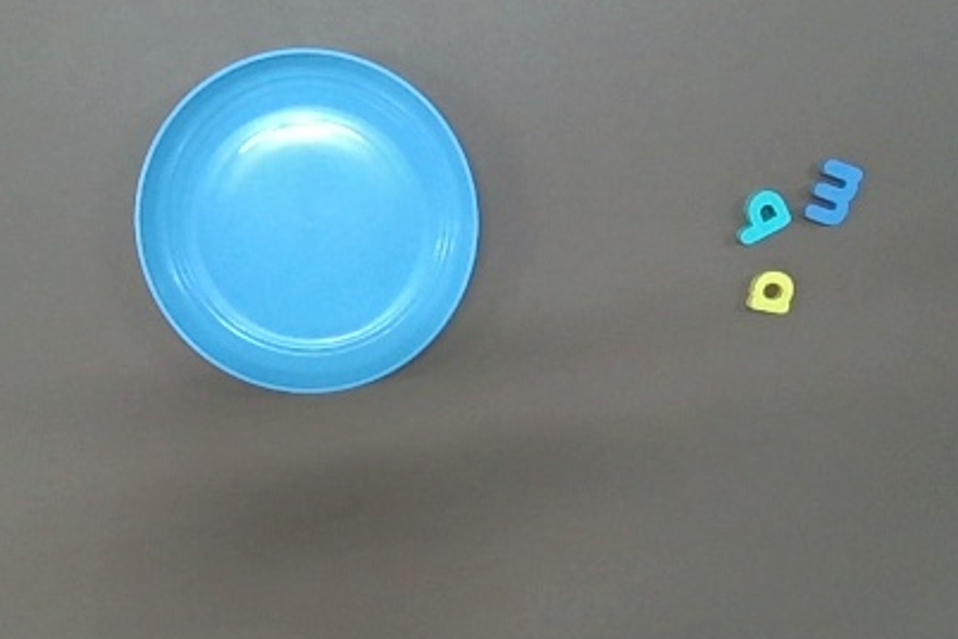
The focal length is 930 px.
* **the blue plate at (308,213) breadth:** 19.5 centimetres
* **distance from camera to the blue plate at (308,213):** 54.4 centimetres
